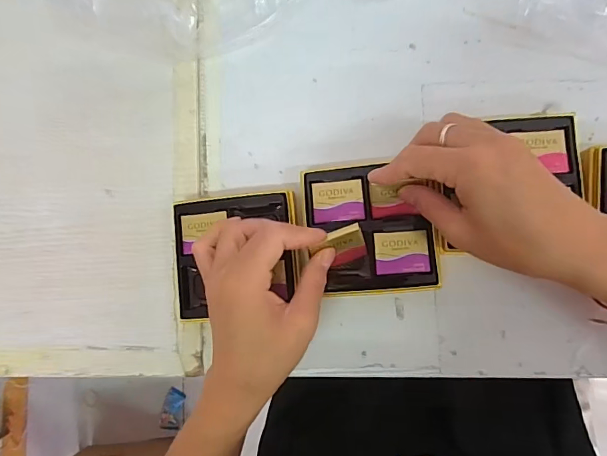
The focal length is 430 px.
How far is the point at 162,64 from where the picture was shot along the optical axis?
38.2 centimetres

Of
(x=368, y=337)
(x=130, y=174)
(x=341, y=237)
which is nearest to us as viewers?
(x=341, y=237)

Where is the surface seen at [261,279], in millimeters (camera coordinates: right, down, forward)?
(-26, 32, 266)

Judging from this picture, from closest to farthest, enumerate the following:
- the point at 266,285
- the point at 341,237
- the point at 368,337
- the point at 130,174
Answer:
1. the point at 266,285
2. the point at 341,237
3. the point at 368,337
4. the point at 130,174

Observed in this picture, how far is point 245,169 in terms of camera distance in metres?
0.365

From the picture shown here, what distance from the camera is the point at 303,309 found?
0.281 m

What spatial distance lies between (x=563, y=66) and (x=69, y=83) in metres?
0.420

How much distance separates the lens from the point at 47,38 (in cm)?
40.1

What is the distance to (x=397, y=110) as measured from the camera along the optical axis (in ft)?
1.158

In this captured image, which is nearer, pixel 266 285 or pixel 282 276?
pixel 266 285

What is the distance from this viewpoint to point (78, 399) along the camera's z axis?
1216 mm

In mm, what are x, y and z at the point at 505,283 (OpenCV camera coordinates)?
(154, 43, 330)

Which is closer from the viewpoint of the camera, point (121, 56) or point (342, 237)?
point (342, 237)

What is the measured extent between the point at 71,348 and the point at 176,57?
0.905 feet

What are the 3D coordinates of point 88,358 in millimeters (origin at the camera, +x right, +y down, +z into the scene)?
(-188, 113, 372)

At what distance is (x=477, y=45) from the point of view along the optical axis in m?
0.348

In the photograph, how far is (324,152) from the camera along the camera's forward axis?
361mm

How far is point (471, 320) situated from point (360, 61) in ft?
0.752

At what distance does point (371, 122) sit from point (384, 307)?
152mm

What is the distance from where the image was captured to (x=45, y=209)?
1.305ft

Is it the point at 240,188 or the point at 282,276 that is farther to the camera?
the point at 240,188

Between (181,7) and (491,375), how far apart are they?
15.42 inches

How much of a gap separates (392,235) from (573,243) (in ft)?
0.380
